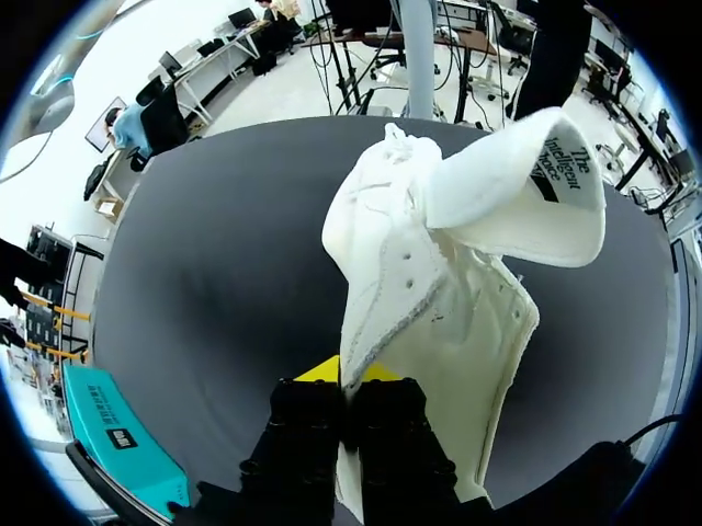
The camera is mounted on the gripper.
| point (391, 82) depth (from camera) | 154.1 centimetres. |
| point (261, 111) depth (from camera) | 178.8 centimetres. |
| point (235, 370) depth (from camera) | 24.3 centimetres. |
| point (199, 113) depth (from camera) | 185.2 centimetres. |
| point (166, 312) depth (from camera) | 29.7 centimetres. |
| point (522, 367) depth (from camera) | 17.7 centimetres. |
